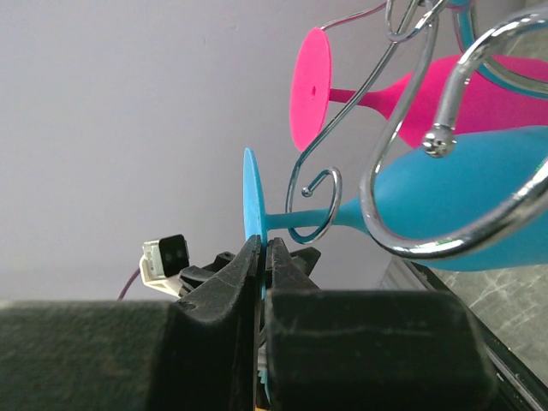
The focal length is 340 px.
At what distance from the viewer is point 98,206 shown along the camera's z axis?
58.3 centimetres

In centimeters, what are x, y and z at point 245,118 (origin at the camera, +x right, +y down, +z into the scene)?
(-5.8, -14.0, 55.9)

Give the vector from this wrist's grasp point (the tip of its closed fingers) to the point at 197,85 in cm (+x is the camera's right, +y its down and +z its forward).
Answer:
(-12.9, -20.5, 38.5)

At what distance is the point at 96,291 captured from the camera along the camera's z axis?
639 millimetres

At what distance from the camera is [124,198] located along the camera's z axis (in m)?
0.584

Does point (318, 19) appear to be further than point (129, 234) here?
No

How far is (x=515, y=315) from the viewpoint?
399 mm

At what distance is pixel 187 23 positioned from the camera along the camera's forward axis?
1.653 feet

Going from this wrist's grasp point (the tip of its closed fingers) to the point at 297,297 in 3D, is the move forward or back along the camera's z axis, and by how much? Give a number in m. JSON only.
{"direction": "back", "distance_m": 0.115}

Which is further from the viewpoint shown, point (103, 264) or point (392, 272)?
point (392, 272)

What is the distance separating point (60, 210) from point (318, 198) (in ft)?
1.491

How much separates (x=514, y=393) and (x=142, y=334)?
486 millimetres

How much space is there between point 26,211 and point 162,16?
1.303 ft

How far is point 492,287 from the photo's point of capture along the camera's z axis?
0.439 meters

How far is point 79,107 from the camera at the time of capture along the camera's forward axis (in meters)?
0.526

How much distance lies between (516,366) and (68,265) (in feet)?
2.313

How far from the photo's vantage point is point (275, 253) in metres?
0.121

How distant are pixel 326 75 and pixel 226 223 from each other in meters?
0.463

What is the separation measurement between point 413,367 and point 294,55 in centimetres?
56.2

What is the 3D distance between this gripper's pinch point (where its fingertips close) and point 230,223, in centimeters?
47.8

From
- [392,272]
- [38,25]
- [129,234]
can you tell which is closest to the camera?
[38,25]

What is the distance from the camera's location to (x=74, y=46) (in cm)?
49.7

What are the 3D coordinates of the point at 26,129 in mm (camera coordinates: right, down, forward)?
(-403, -116, 527)

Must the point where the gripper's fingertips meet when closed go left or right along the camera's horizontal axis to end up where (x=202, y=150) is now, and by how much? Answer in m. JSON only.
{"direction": "left", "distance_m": 0.129}

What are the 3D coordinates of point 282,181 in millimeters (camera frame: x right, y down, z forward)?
(4, -39, 602)

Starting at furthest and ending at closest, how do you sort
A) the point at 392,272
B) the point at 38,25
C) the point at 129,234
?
1. the point at 392,272
2. the point at 129,234
3. the point at 38,25

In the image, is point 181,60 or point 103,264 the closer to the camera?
point 181,60
